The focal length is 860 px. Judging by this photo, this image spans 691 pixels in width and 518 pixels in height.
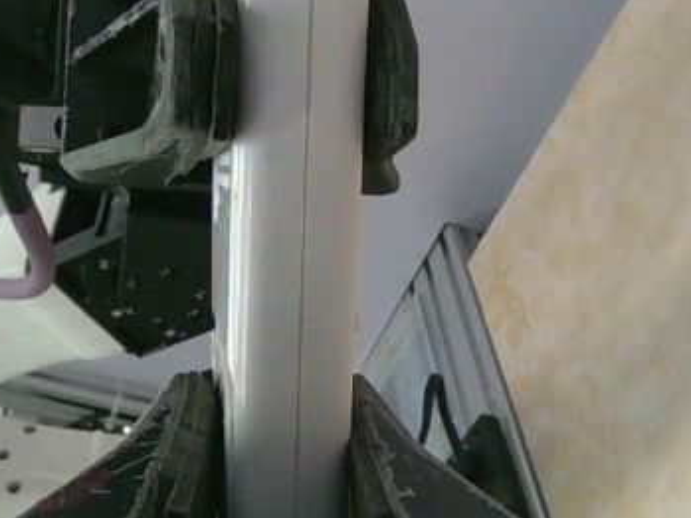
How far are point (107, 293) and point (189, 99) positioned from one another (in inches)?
8.63

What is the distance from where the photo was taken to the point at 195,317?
1.007 ft

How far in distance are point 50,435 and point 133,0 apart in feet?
1.14

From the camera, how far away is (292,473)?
0.11m

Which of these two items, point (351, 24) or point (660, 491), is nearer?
point (351, 24)

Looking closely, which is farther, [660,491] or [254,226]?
[660,491]

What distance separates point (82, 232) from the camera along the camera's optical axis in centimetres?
30.6

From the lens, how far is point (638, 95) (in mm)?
536

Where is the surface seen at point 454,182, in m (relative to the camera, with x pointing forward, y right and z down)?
(0.727, 0.090, -0.064)

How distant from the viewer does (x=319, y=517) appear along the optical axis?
0.368 feet

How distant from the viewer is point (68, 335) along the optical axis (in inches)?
12.80

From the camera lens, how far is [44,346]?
0.33 metres

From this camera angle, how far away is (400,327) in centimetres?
78.4

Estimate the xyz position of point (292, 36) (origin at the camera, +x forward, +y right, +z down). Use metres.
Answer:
(0.101, -0.006, -0.026)

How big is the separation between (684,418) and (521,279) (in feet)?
0.65

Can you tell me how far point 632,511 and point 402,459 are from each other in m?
0.38

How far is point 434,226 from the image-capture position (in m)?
0.76

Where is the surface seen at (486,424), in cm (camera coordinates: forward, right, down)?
(58.3, 9.4, 11.2)

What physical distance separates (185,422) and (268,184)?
1.38 inches

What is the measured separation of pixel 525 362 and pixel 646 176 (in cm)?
14.7

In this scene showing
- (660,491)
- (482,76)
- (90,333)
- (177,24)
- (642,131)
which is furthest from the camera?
(482,76)

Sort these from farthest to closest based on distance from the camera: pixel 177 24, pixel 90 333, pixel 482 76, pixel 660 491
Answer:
pixel 482 76, pixel 660 491, pixel 90 333, pixel 177 24
